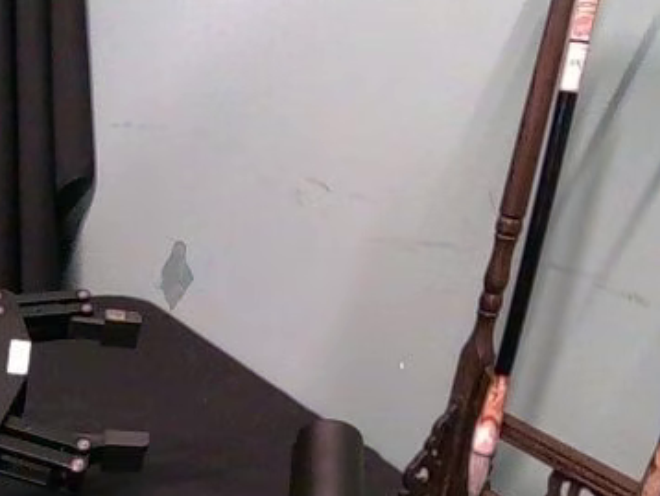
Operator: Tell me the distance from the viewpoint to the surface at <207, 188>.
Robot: 716 mm or so.
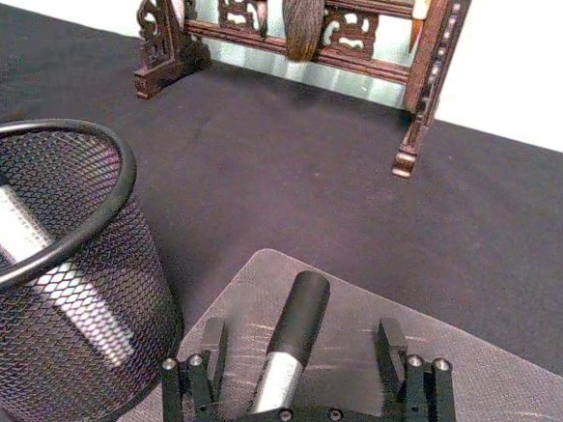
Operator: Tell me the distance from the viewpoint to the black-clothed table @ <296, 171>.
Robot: 285 mm or so.
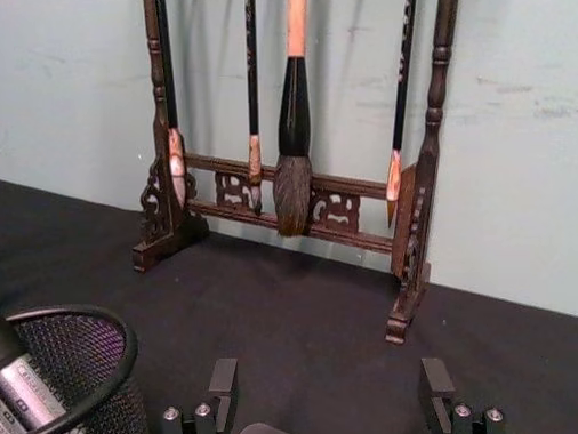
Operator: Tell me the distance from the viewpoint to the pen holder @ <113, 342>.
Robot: 208 mm or so.
